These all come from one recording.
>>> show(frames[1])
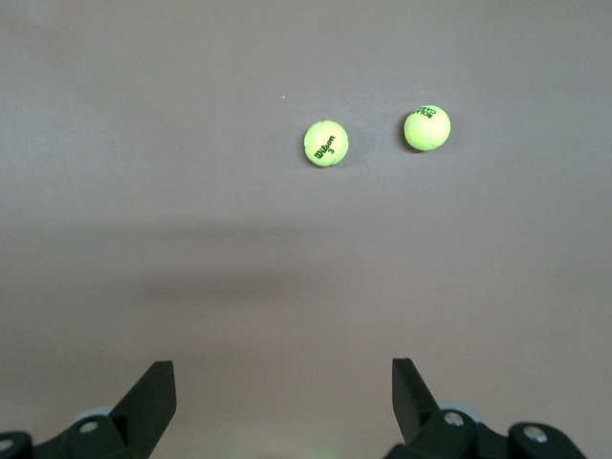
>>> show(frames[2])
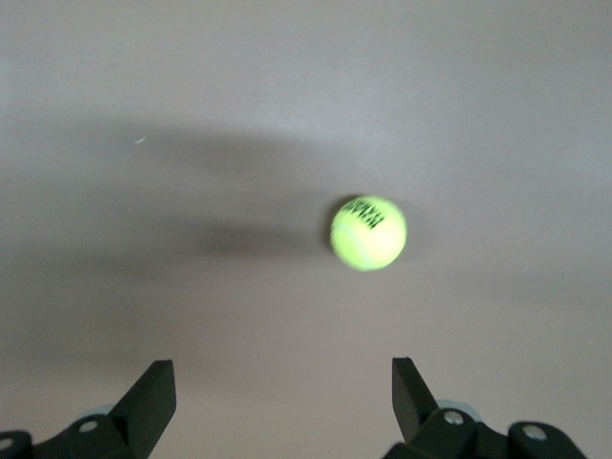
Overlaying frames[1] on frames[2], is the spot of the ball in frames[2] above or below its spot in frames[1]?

Below

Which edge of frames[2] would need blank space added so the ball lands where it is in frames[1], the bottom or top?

Bottom

